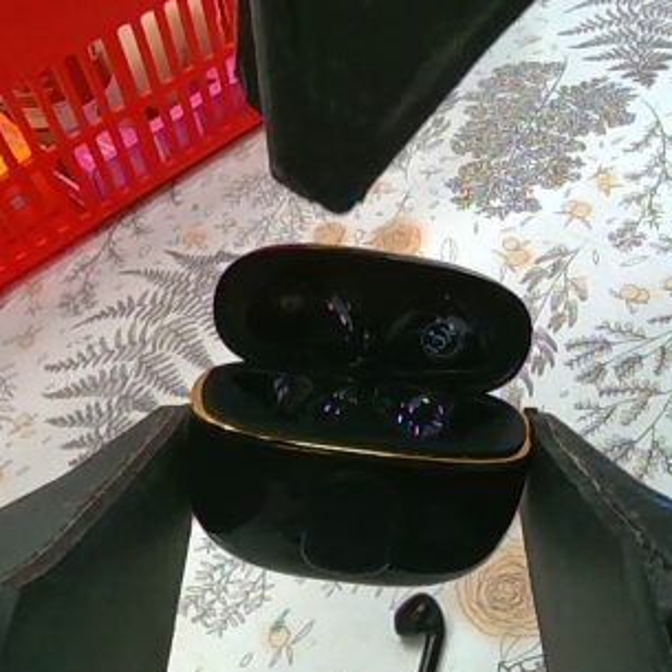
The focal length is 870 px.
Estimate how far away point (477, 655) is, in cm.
30.9
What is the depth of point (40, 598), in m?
0.077
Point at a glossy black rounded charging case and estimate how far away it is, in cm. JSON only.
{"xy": [351, 454], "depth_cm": 12.5}
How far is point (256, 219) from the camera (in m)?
0.503
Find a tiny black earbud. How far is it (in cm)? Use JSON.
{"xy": [419, 613], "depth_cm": 31.3}
